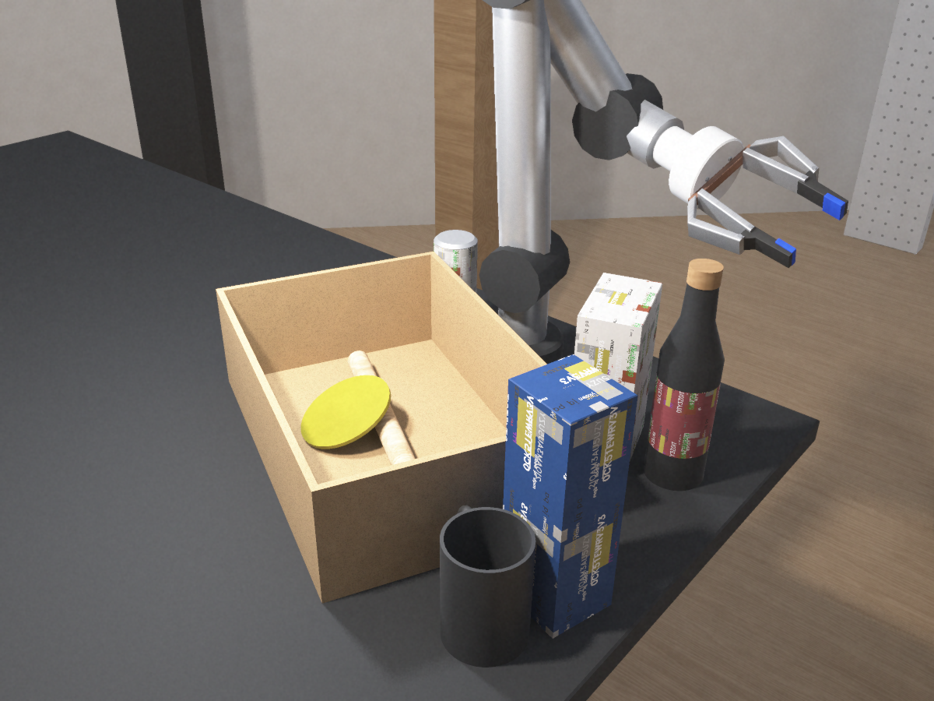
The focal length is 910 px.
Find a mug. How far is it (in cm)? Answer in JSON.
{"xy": [482, 597], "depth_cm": 67.4}
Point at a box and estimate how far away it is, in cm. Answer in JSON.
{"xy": [569, 483], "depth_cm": 65.8}
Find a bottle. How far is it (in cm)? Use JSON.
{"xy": [687, 385], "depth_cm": 84.0}
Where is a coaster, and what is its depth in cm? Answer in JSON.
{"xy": [345, 412], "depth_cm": 96.3}
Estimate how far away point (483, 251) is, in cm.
231.5
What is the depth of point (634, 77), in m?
1.017
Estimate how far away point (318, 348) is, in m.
1.086
